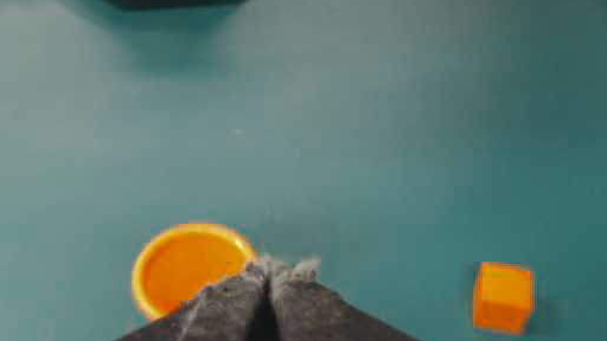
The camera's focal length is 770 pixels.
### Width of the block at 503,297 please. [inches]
It's about 1.3 inches across.

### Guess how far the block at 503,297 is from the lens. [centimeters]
Maybe 40.5 centimeters.

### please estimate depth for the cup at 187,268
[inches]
That's 15.2 inches.

